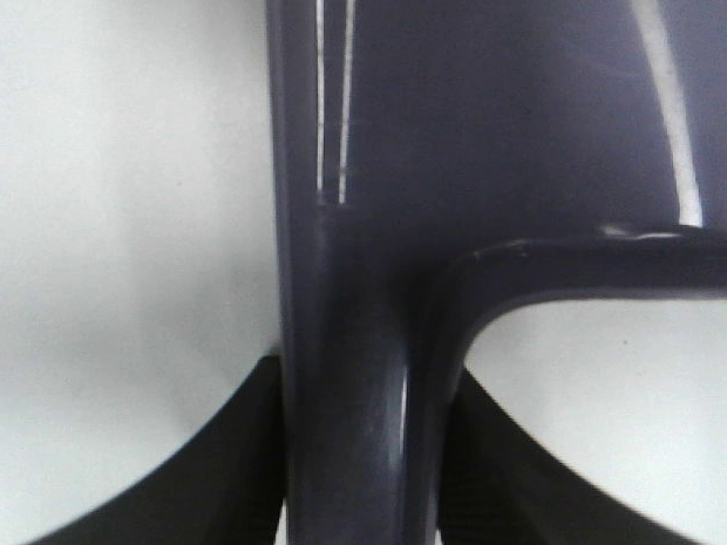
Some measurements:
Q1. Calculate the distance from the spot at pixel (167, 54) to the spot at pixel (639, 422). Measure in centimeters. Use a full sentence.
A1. The segment joining the spot at pixel (167, 54) and the spot at pixel (639, 422) has a length of 11.5 cm.

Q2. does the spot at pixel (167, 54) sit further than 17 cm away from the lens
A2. no

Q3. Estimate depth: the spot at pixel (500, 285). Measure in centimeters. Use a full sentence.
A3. The camera sees the spot at pixel (500, 285) at a depth of 11.7 cm.

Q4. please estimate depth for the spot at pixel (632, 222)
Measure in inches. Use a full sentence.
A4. The spot at pixel (632, 222) is at a depth of 4.5 in.

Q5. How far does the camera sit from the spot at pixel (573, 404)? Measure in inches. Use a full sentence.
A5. The depth of the spot at pixel (573, 404) is 4.8 in.

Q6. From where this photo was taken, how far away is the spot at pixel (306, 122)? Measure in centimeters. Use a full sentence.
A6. The range from the camera to the spot at pixel (306, 122) is 10.5 cm.

